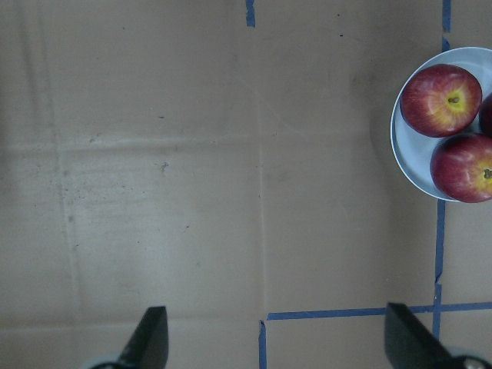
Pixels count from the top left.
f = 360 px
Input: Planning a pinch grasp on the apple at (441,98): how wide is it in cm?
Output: 7.8 cm
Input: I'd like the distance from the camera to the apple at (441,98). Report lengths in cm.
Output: 36.8 cm
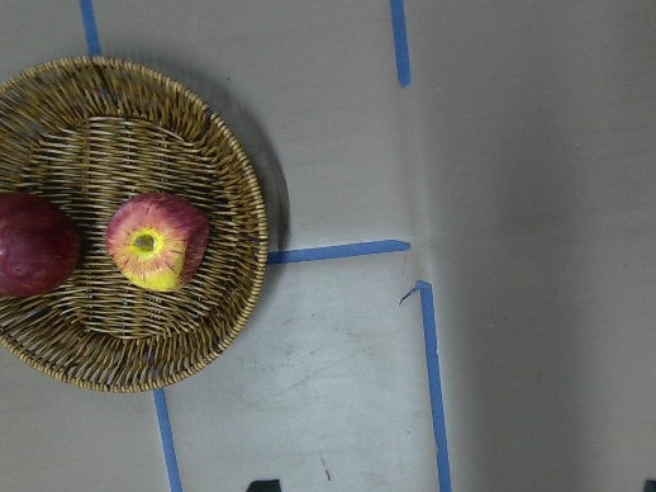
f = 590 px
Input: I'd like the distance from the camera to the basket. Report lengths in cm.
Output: 46.4 cm
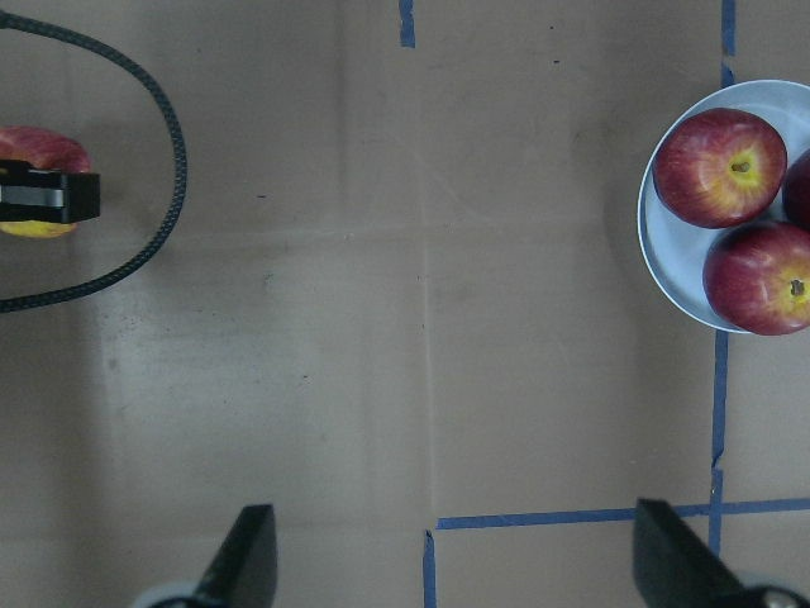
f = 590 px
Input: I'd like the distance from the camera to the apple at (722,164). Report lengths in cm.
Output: 37.0 cm
